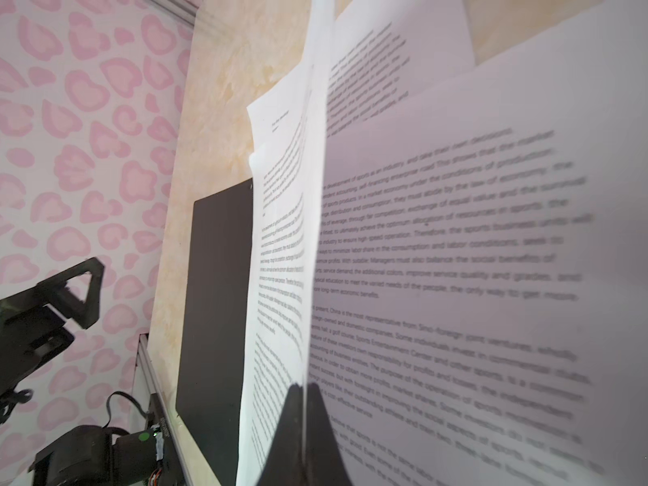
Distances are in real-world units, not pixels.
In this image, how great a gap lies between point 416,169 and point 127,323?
2.468 feet

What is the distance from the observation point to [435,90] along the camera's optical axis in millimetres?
150

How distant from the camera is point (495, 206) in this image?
0.407 ft

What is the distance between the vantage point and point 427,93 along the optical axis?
0.502 feet

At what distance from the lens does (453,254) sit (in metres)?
0.134

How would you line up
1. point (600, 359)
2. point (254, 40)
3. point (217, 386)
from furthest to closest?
point (254, 40) → point (217, 386) → point (600, 359)

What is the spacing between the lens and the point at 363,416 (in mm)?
161

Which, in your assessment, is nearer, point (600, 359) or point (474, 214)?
point (600, 359)

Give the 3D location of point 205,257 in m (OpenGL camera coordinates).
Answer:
(-0.168, -0.020, -0.370)

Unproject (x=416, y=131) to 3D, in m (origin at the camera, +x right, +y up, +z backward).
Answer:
(0.050, 0.057, -0.155)

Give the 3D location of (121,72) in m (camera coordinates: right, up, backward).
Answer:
(-0.436, 0.344, -0.551)

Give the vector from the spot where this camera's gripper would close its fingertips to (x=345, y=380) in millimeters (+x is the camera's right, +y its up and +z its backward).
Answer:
(22, -30, -78)

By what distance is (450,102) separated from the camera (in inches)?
5.63

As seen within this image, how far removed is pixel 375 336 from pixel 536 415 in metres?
0.073

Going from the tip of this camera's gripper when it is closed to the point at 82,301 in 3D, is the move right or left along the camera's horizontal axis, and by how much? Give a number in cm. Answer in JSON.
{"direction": "left", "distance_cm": 26.0}

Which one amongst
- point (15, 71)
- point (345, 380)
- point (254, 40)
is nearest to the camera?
point (345, 380)

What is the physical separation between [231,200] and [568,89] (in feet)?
0.971

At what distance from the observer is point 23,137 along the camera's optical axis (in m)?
0.469

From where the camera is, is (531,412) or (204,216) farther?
(204,216)

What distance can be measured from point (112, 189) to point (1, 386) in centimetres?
48.5

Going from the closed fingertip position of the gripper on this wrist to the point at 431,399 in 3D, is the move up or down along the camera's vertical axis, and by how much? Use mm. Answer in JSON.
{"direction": "down", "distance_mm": 19}

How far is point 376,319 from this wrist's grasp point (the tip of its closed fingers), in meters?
0.077

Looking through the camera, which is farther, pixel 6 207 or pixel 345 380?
pixel 6 207

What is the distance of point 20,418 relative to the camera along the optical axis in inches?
20.64

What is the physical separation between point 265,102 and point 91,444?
18.72 inches

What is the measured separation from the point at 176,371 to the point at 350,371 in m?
0.375

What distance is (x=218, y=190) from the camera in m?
0.366
